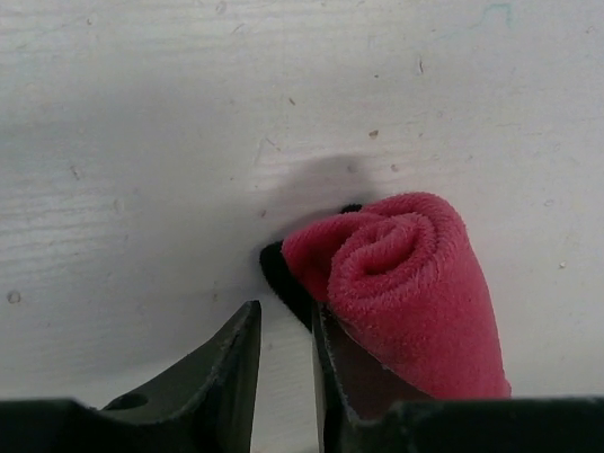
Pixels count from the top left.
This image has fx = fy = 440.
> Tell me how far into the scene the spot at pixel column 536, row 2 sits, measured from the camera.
16.5 centimeters
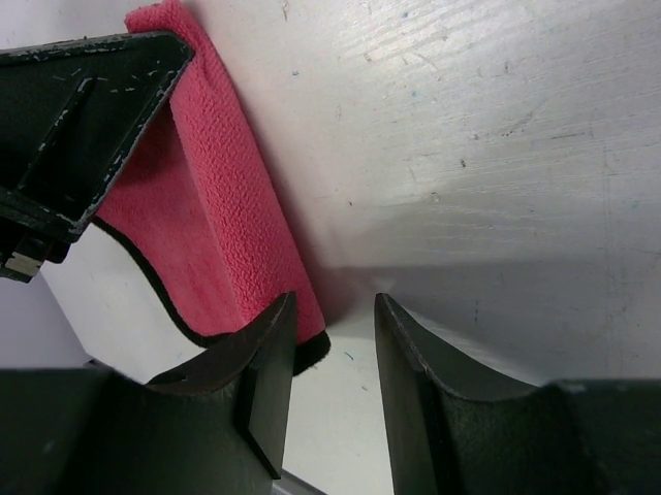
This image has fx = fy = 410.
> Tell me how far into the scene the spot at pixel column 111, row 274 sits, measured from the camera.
38.3 centimeters
